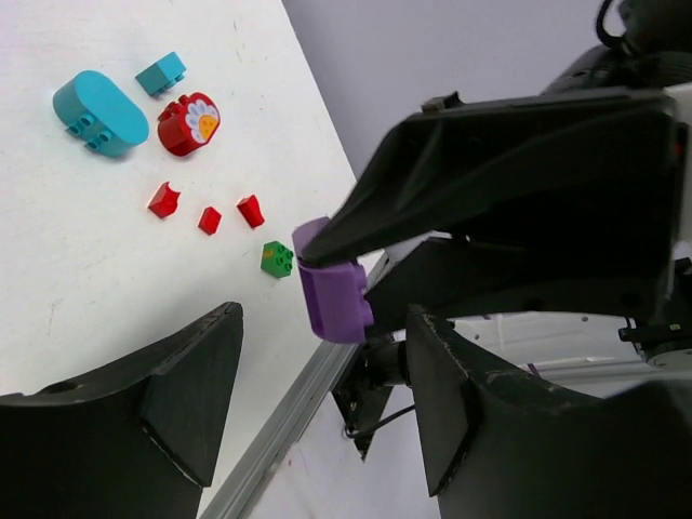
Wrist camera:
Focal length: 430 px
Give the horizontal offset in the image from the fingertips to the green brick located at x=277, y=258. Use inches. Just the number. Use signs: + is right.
-2.6
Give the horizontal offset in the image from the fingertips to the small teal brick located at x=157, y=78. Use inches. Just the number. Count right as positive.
-6.4
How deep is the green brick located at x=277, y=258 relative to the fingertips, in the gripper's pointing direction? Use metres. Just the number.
0.229
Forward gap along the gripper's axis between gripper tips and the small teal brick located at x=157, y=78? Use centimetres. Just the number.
29.4
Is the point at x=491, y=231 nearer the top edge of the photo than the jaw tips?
yes
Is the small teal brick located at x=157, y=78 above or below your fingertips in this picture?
above
